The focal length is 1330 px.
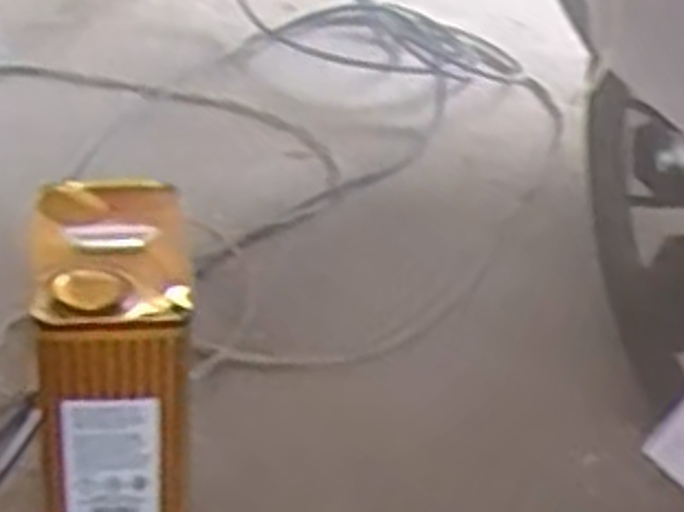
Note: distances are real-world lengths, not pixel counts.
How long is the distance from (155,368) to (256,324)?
354 millimetres

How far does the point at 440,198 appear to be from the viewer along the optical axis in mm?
1481

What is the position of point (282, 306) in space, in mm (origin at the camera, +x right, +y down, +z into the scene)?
(-56, 48, 1251)

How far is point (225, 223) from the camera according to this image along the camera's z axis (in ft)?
4.28

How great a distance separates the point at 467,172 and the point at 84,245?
713 millimetres

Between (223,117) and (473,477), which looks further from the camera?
(223,117)

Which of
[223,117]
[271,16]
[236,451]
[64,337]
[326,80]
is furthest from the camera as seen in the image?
[271,16]

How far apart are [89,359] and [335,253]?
54.7 cm

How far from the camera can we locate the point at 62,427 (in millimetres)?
858

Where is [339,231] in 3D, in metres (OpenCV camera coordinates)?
(-0.002, -0.025, 1.384)

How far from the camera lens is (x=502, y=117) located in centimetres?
161.9

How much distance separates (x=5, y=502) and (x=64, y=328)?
194mm

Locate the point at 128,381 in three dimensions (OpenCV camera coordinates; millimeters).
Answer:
(-137, 80, 854)

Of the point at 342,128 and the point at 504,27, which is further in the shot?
the point at 504,27

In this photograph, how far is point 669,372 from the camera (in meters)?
1.13

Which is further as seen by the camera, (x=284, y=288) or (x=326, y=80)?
(x=326, y=80)

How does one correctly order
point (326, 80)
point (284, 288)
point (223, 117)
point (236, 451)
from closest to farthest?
point (236, 451)
point (284, 288)
point (223, 117)
point (326, 80)

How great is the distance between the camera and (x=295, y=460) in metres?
1.03

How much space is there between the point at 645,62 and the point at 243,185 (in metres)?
0.47

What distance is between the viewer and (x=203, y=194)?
1.33 m

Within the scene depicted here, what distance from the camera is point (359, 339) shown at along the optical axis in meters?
1.27

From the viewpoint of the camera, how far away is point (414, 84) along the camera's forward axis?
1631mm

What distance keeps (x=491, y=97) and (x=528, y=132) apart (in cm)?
7.9
